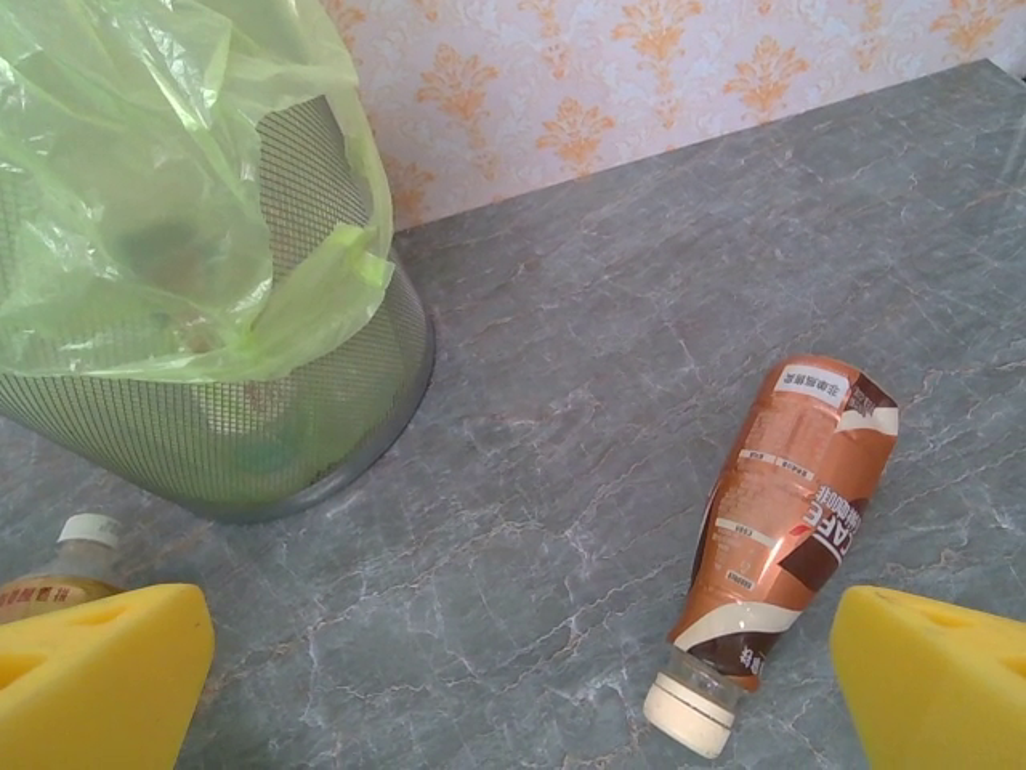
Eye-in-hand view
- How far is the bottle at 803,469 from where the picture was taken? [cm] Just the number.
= 24.6
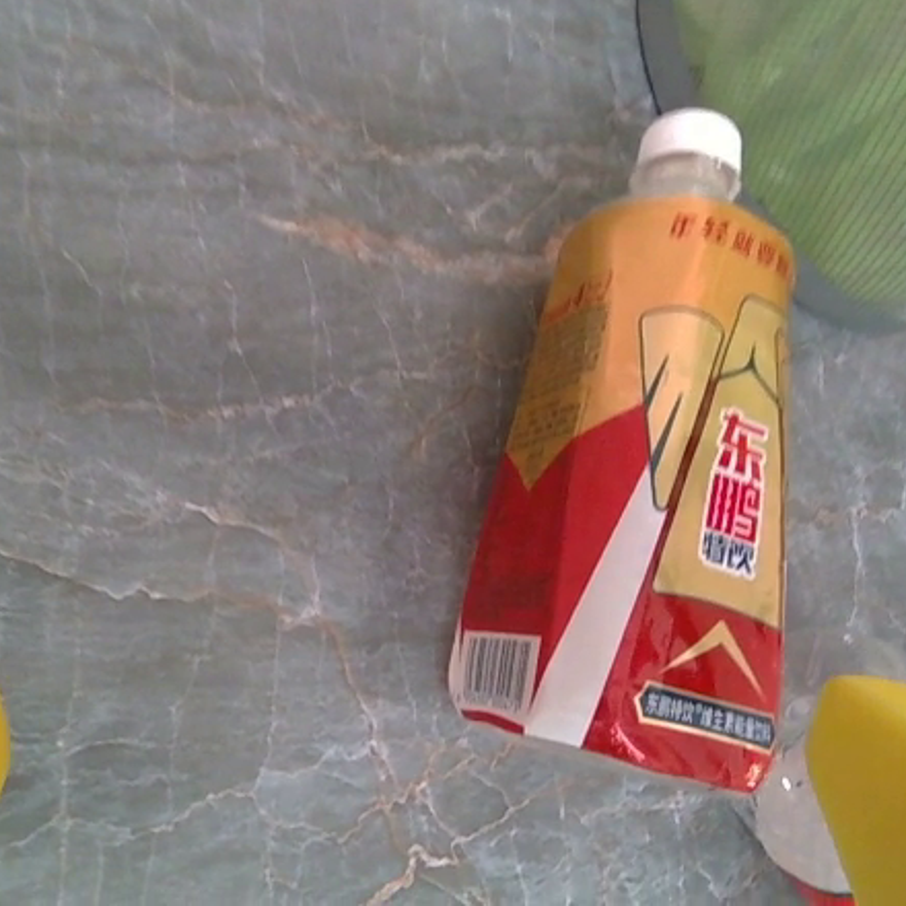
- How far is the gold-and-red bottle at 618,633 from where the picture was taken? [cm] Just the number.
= 16.7
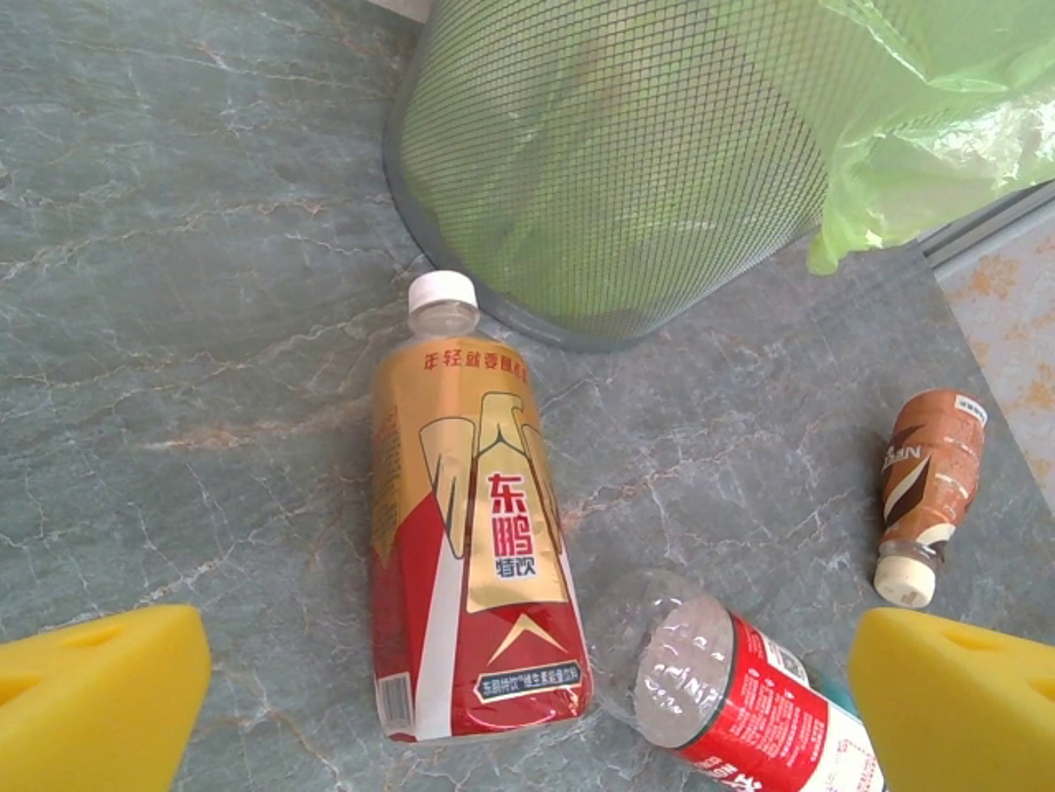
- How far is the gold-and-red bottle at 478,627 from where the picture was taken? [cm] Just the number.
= 20.4
